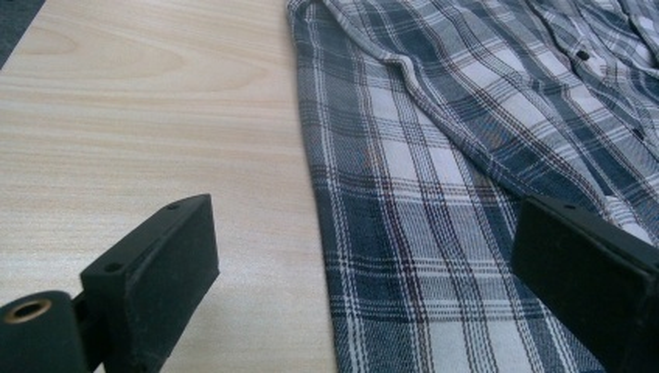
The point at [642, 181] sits 0.218 meters from the camera.
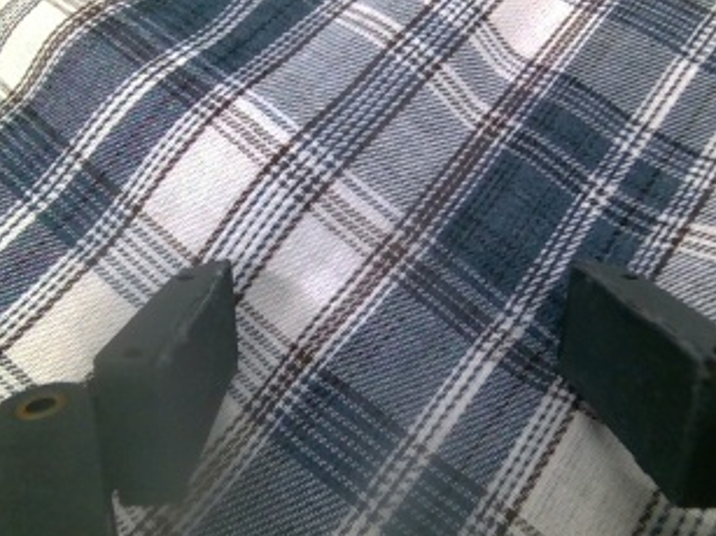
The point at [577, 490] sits 0.091 meters from the camera.
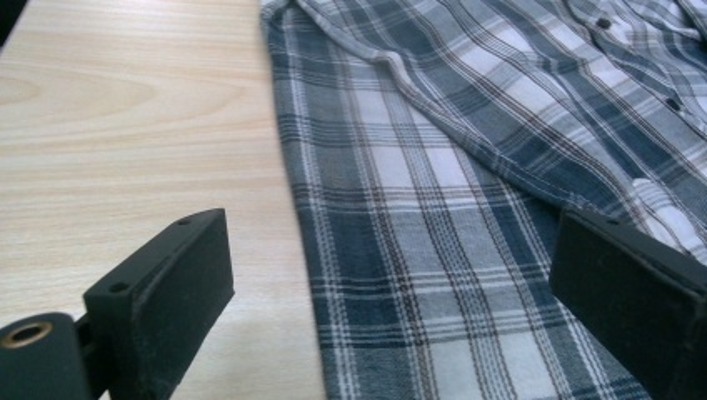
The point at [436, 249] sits 0.151 meters from the camera.
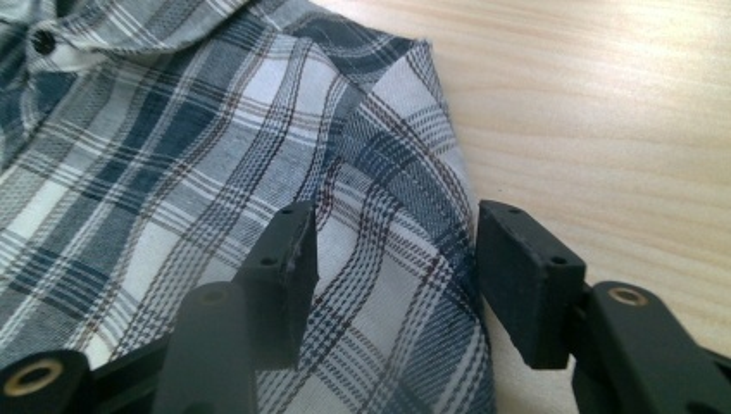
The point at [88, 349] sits 0.120 meters from the camera.
